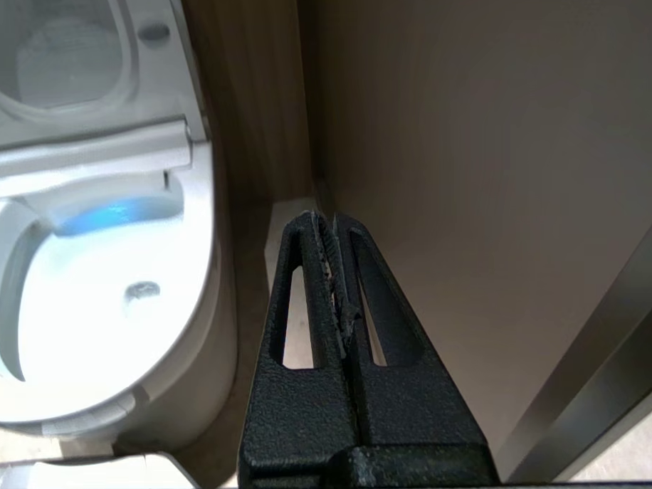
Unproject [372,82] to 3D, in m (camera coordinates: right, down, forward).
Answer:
(0.052, -0.188, 0.536)

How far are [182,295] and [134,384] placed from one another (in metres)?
0.120

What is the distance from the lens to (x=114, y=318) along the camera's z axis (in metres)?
0.779

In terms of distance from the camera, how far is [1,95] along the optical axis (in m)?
0.625

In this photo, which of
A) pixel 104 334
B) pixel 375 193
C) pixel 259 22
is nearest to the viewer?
pixel 375 193

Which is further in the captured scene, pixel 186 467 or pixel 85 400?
pixel 186 467

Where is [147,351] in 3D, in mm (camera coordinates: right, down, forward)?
(-201, 121, 497)

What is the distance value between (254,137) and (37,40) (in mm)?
511

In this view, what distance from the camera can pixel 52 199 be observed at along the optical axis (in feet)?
2.302

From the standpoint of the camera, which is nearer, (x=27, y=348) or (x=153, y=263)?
(x=27, y=348)

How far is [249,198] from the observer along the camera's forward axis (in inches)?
48.93

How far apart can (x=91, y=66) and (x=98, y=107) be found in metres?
0.087

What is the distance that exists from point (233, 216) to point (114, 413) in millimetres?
801

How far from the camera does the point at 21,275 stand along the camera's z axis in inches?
27.41

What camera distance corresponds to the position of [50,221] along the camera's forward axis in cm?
74.4

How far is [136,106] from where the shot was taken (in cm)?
68.7

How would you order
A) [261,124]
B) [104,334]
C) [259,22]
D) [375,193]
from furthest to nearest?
1. [261,124]
2. [259,22]
3. [104,334]
4. [375,193]

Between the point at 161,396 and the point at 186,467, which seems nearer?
the point at 161,396

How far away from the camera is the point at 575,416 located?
22.8 cm

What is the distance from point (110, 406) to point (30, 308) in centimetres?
33.1

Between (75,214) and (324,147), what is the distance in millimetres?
560

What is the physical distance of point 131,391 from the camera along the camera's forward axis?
474mm

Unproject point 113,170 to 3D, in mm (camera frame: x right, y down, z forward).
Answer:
(-340, -118, 702)
